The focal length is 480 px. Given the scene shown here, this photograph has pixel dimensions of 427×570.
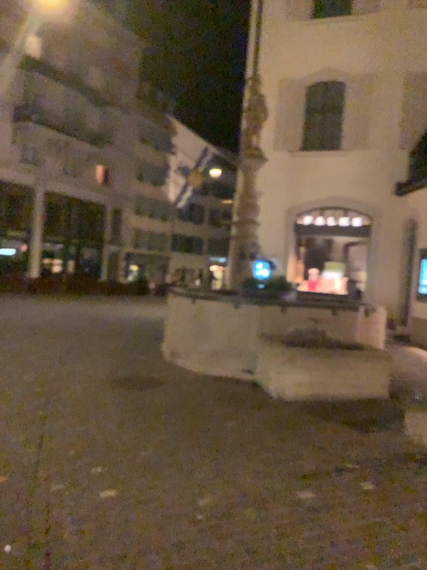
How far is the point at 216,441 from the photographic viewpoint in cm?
424

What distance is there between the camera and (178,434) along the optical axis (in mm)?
4359

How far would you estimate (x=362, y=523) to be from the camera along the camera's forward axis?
300 cm

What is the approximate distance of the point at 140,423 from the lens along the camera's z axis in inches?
180

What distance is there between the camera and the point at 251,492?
10.9ft

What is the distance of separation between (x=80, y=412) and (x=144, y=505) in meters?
1.85

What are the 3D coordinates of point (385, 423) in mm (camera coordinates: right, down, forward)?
(1752, 1467, 4902)

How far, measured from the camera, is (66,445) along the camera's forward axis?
3.99m

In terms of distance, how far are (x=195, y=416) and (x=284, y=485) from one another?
5.11 ft

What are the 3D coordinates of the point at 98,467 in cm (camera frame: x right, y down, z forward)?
(-86, 141, 361)

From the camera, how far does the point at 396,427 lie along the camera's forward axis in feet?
15.6

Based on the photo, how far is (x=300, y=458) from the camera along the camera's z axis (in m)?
3.93

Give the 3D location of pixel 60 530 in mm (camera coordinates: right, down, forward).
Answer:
(-887, 1458, 2799)

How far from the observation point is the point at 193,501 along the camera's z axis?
10.4ft
